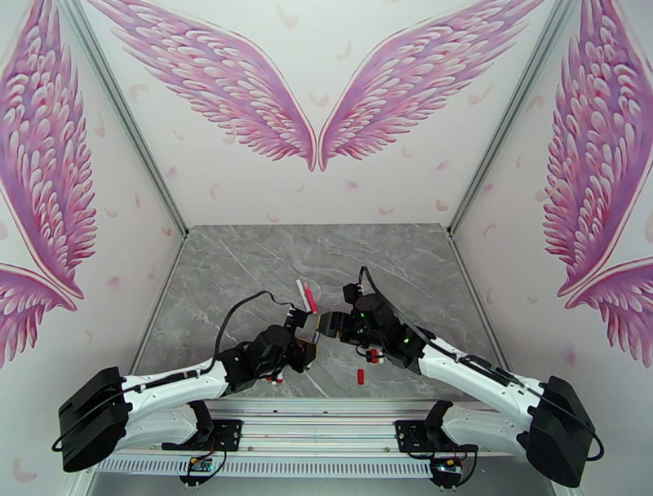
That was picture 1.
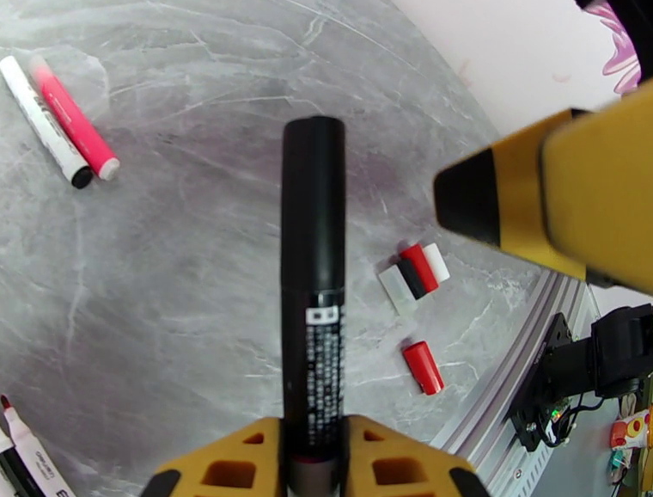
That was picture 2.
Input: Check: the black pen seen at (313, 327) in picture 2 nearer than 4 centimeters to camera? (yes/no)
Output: No
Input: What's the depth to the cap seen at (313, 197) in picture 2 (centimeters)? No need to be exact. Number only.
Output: 8
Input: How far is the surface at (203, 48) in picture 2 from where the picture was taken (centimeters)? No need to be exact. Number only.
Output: 26
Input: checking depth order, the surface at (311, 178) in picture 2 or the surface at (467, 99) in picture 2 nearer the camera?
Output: surface at (311, 178) in picture 2
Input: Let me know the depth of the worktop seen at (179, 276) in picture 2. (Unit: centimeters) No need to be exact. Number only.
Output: 19
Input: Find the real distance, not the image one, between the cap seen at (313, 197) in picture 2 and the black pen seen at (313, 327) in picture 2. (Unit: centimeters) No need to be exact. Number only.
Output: 3
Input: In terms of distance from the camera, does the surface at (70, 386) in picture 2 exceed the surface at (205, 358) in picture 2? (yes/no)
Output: No
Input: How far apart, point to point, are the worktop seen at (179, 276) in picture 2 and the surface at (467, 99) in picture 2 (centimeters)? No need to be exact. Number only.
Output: 50
